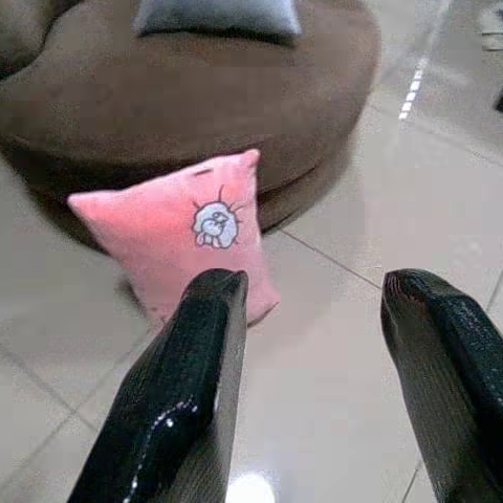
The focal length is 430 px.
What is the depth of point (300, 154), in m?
0.801
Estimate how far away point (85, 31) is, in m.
0.785
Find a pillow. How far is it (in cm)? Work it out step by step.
Location: (272, 18)
Endpoints: (135, 18), (298, 18)
Span in the image = 298 - 135 = 163 px
Real span ≈ 27.8 cm
Distance from the camera = focal length × real span / span in the image = 430 × 27.8 / 163 = 73.3 cm
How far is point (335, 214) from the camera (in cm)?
103.8
